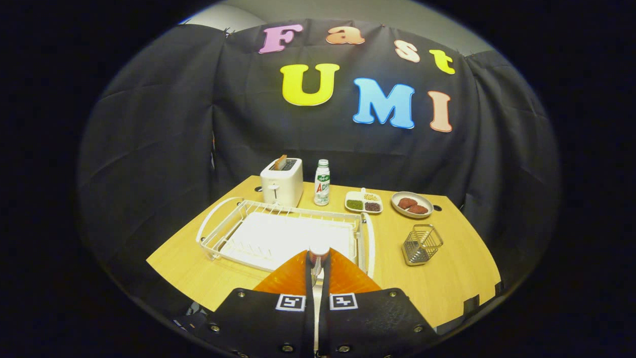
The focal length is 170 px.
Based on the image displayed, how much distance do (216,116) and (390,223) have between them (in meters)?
1.120

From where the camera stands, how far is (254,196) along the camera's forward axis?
69.3cm

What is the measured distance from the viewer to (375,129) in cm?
82.0

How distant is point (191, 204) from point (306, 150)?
792mm

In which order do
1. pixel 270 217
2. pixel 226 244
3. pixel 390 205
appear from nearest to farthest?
1. pixel 226 244
2. pixel 270 217
3. pixel 390 205

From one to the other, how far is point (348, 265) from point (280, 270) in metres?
0.050

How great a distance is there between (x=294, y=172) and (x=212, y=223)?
365 millimetres

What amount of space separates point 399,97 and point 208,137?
3.773ft

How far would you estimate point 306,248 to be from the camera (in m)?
0.414

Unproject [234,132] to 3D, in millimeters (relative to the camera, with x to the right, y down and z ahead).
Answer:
(-491, -316, 857)

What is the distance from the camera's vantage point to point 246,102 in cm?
79.7

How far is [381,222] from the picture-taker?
543mm

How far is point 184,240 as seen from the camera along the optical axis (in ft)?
1.232

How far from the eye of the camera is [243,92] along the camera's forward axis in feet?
2.531

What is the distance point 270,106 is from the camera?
80.3 centimetres

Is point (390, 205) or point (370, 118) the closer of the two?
point (390, 205)

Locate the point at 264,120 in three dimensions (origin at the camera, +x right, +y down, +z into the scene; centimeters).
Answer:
(-29.3, -37.0, 83.2)

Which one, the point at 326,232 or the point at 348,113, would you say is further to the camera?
the point at 348,113

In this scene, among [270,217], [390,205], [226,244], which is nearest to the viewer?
[226,244]

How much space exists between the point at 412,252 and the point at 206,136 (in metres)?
1.155

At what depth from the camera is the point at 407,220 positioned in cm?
55.0

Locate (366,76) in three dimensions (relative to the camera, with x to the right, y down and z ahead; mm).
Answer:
(261, -654, 724)

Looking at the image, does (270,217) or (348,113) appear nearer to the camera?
(270,217)
